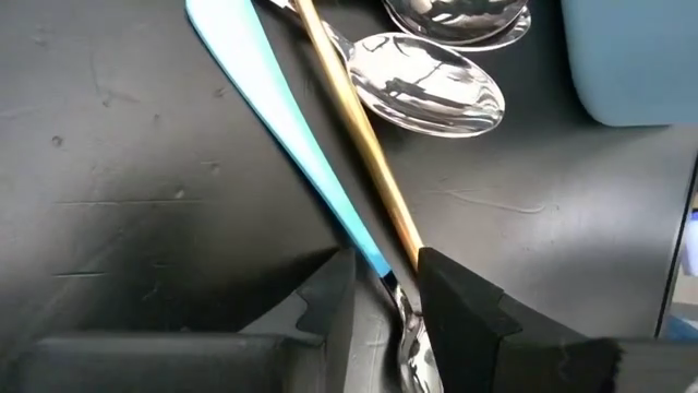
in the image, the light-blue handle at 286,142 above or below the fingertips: above
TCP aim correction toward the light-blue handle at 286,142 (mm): left 28, then up 37
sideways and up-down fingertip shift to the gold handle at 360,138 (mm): left 8, then up 37
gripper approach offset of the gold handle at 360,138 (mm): 7
